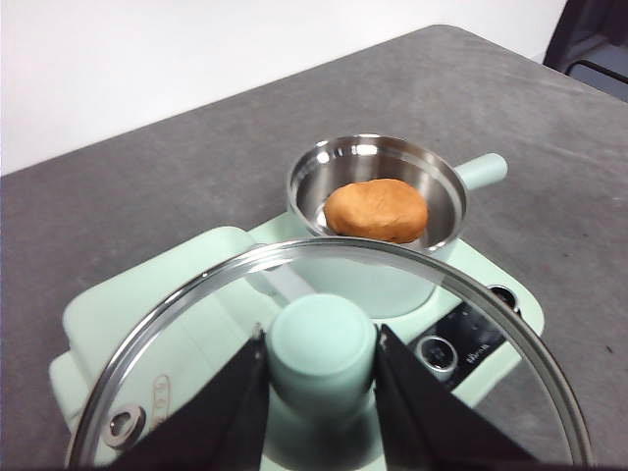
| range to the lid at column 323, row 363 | 10.7 centimeters |
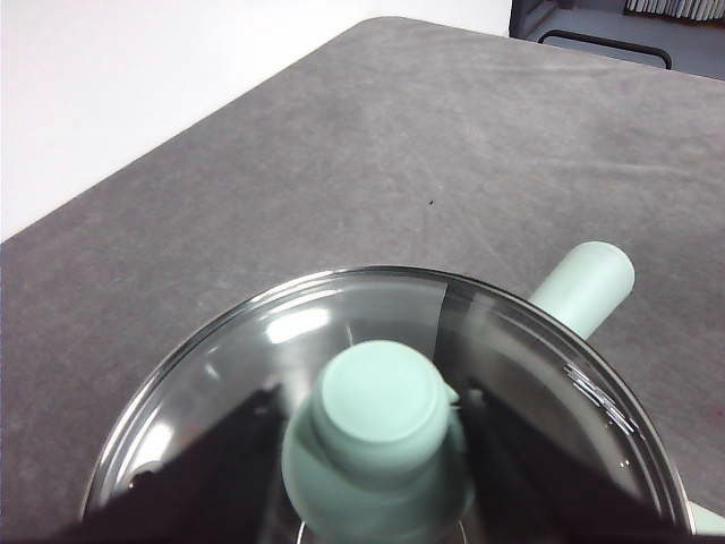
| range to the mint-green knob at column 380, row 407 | 10.9 centimeters |
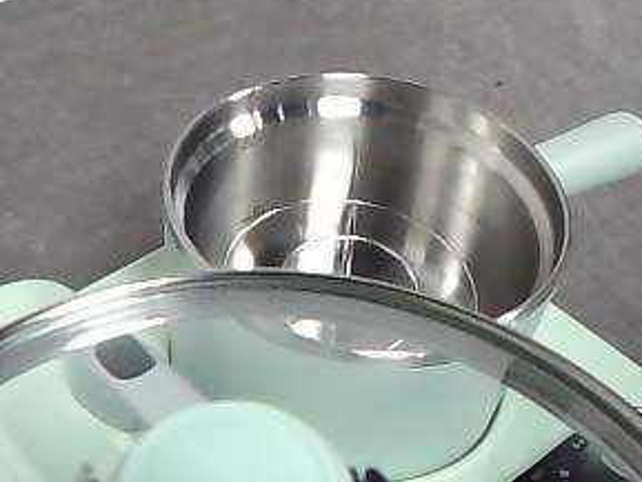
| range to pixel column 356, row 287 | 19.9 centimeters |
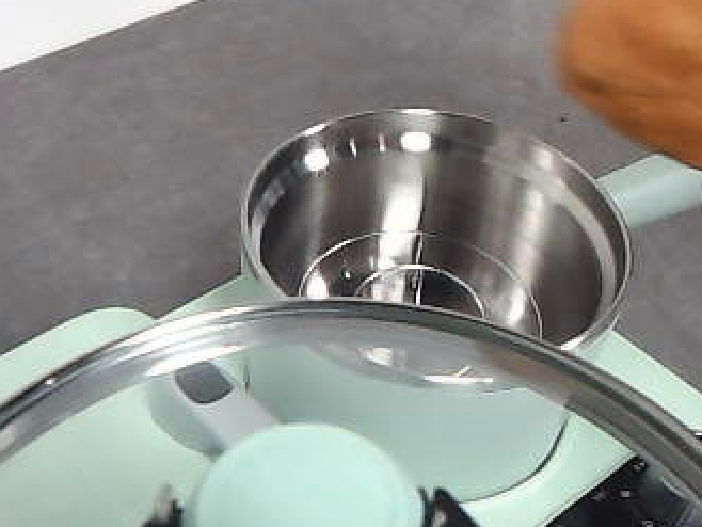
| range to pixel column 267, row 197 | 39.9 centimeters |
